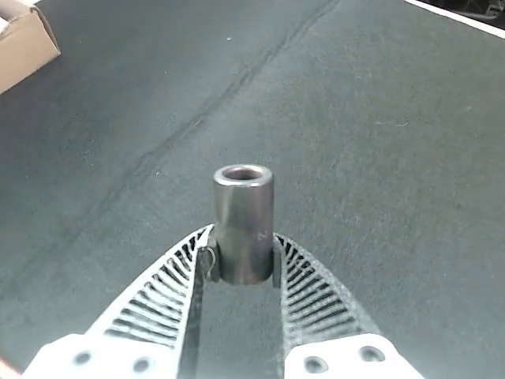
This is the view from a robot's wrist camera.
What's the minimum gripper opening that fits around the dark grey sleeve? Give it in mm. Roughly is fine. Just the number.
19
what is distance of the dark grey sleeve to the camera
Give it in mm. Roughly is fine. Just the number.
114
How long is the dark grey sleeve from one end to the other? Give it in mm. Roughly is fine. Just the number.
41
